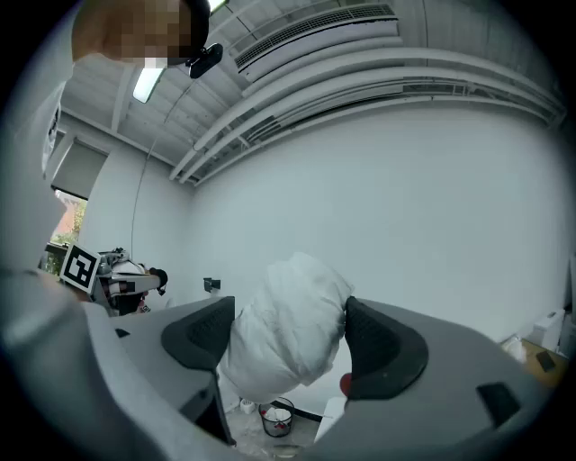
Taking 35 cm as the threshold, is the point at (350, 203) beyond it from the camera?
yes
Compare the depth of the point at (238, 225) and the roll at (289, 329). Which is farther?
point at (238, 225)
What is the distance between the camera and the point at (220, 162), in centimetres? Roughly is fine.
184
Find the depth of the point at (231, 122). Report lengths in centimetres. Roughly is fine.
122
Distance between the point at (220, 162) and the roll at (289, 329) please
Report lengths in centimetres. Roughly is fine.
234
